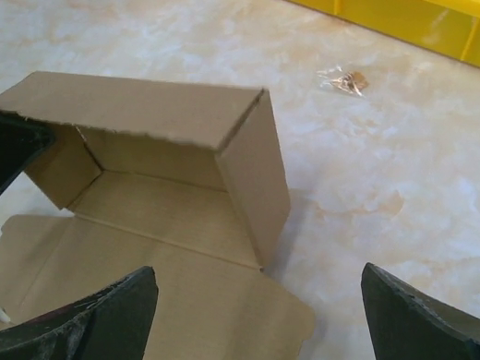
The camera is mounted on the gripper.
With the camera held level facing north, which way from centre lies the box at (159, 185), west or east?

west

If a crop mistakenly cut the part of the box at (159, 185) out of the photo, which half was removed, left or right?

left

